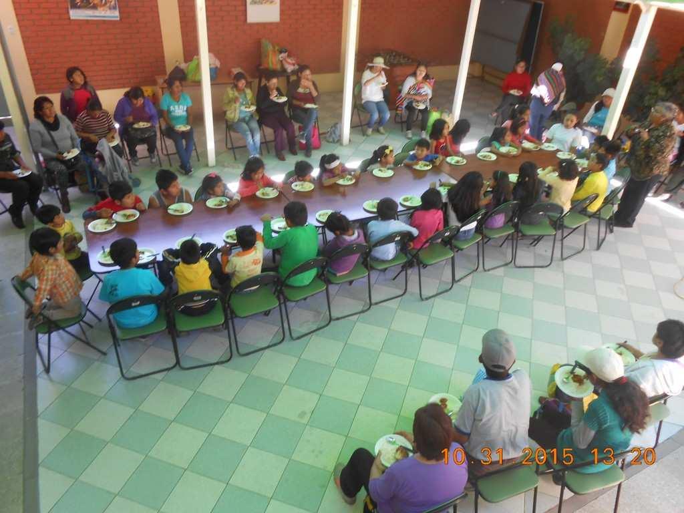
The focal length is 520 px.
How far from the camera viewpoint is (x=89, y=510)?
11.8 ft

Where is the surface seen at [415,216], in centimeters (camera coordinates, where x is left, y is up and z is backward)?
(-78, 43, -546)

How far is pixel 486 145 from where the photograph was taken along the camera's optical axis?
7.67m

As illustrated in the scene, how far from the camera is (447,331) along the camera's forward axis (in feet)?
17.5

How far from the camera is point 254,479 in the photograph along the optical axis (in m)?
3.85

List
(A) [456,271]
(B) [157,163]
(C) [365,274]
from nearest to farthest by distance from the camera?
(C) [365,274] → (A) [456,271] → (B) [157,163]

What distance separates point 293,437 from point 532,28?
417 inches

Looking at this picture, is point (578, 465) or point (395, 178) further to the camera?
point (395, 178)

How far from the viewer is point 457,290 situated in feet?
19.4

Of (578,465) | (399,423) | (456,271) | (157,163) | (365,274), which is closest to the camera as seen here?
(578,465)

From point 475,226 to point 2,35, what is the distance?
7371mm

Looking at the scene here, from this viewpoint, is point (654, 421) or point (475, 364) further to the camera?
point (475, 364)

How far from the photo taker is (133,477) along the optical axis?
3.81 meters

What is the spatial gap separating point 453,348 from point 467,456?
180cm

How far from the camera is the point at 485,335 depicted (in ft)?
10.8

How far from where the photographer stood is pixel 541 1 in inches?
439

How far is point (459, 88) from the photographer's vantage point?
938 cm

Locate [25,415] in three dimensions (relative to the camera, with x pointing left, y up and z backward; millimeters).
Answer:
(2602, -1308, -4230)

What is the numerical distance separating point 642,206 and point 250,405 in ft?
22.1

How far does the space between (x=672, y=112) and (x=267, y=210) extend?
501 centimetres

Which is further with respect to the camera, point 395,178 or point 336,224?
point 395,178

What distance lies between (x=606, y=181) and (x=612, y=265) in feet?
3.51

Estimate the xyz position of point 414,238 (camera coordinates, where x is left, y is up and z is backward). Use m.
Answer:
(-0.75, 0.18, -5.37)
